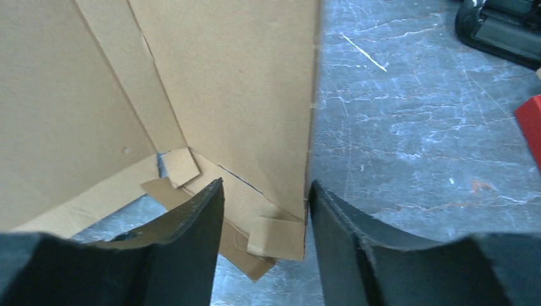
Which edge of the image, right or left, is the cardboard strip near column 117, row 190 closer to than the gripper is?
left
Turning the image 90 degrees counterclockwise, in which half would the box near column 141, row 78 land, bottom or top?
bottom
